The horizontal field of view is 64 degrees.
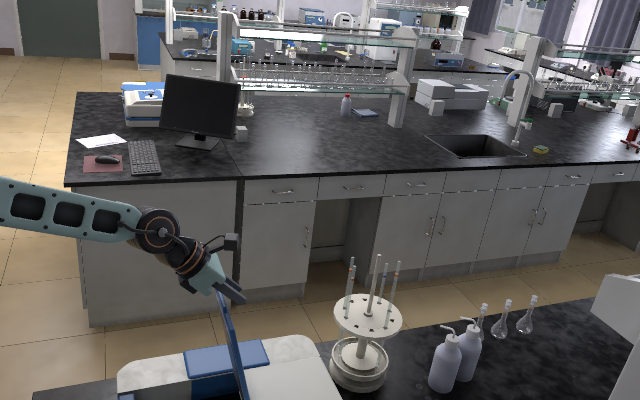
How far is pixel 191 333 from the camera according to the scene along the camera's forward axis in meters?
2.63

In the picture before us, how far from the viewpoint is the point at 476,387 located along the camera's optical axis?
137.6 centimetres

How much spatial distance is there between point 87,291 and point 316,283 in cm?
130.8

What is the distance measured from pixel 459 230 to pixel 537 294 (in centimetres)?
70.2

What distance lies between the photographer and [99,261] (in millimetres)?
2445

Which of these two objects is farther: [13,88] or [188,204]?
[13,88]

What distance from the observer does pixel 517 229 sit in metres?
3.42

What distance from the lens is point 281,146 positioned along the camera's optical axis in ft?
9.65

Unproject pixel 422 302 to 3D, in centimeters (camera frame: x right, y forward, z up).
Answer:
(62.7, 311.8, -62.7)

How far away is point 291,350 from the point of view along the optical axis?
1.24 m

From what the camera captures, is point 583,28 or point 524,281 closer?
point 524,281

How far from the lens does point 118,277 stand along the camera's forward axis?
2.52 meters

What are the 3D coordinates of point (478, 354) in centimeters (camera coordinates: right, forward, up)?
(42.0, 135.1, -40.9)

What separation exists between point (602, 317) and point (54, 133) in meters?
5.24

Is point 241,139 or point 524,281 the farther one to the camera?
point 524,281

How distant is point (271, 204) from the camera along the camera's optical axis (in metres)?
2.65

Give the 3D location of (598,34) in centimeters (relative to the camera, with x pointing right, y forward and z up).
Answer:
(384.2, 703.7, 228.3)

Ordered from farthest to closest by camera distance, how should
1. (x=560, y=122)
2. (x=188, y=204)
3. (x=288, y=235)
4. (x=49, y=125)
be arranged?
(x=49, y=125) > (x=560, y=122) > (x=288, y=235) > (x=188, y=204)

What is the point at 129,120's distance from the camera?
289.3cm

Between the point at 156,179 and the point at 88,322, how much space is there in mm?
891

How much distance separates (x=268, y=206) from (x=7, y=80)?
216.88 inches

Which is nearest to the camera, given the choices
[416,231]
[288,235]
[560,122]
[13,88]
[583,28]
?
[288,235]

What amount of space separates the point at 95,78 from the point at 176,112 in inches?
197.33
